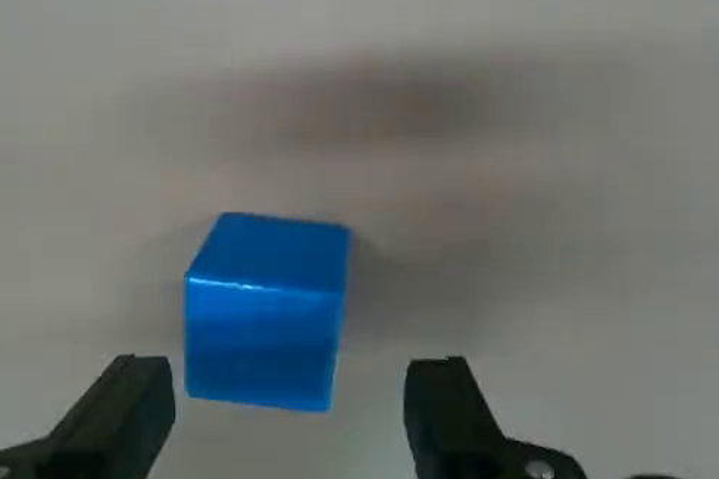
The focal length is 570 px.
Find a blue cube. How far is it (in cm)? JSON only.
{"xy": [268, 276], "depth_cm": 17.4}
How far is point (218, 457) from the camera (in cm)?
26.5
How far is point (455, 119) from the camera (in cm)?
19.7
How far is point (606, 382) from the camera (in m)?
0.23
